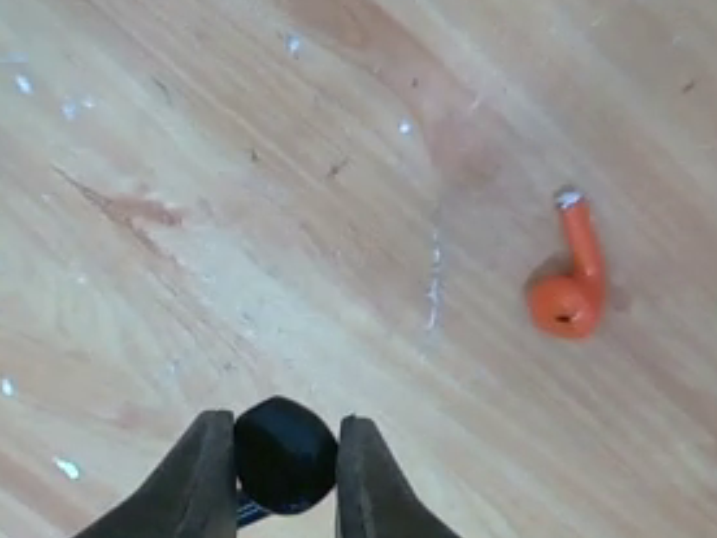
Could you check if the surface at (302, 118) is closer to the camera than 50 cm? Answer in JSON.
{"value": true}
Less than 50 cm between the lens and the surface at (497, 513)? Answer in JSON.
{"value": true}
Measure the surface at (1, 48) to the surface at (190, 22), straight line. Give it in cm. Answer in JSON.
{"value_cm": 4.1}
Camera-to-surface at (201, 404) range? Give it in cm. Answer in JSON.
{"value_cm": 24.6}
